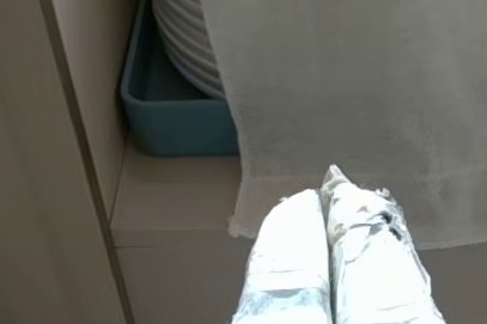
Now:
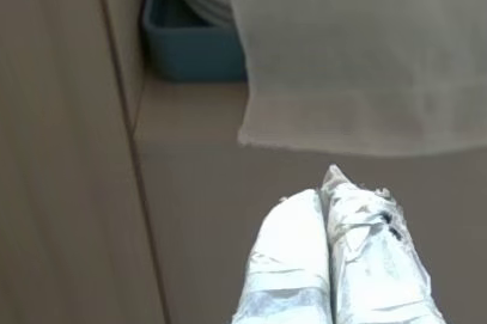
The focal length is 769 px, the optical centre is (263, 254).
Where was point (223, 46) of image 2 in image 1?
[212, 118]
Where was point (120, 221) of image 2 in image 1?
[97, 313]
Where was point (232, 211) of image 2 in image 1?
[223, 300]
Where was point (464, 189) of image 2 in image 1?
[485, 278]
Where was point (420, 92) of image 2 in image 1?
[437, 178]
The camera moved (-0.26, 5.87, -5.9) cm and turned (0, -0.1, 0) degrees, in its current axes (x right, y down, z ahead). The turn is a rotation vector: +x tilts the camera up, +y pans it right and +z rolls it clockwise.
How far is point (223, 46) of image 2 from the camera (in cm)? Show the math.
Same point in image 1: (212, 118)
Lens distortion: small
Without the rotation = (212, 118) rotated by (0, 0.1, 0) degrees = (213, 118)
Shift in y = 118 - 46 = 72 px
Pixels from centre = 118 - 254 = -136 px
Depth = (focal length * move down - pixels from centre * move ahead) / shift = (769 * 5.87 - (-136) * (-5.9)) / 72 = (4514.03 - 802.4) / 72 = 3711.63 / 72 = 51.6 cm
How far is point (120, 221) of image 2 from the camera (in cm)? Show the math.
Same point in image 1: (97, 313)
Lens distortion: small
Without the rotation = (97, 313) rotated by (0, 0.1, 0) degrees = (98, 313)
Shift in y = 313 - 221 = 92 px
Pixels from centre = 313 - 254 = 59 px
Depth = (focal length * move down - pixels from centre * move ahead) / shift = (769 * 5.87 - 59 * (-5.9)) / 92 = (4514.03 - (-348.1)) / 92 = 4862.13 / 92 = 52.8 cm
